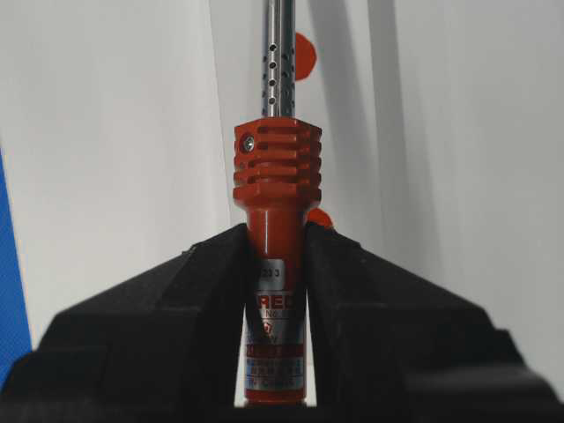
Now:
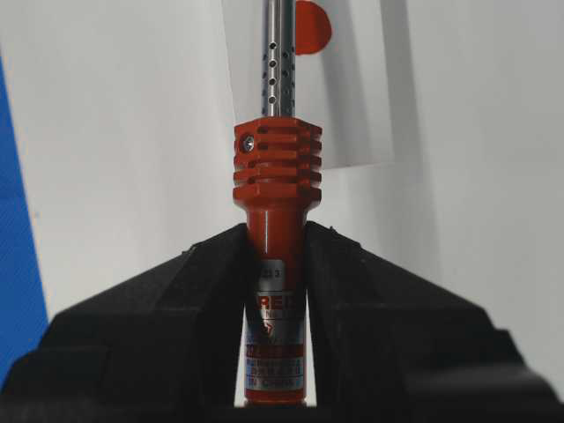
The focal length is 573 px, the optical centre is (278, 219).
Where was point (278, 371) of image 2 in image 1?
moved
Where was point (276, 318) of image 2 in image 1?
moved
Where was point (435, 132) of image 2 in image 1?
hidden
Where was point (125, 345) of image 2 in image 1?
on the gripper
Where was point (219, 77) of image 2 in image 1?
hidden
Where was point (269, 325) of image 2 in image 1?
moved
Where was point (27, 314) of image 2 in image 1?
out of view
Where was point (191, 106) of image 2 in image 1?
hidden
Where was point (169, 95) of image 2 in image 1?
hidden
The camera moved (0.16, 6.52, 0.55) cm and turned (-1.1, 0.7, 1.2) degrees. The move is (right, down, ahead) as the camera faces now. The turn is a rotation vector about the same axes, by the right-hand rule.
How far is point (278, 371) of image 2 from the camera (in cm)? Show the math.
Same point in image 1: it moved, so can't triangulate
Depth by eye ≈ 14.4 cm
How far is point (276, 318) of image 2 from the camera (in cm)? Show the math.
Same point in image 1: it moved, so can't triangulate
Depth by eye ≈ 14.6 cm
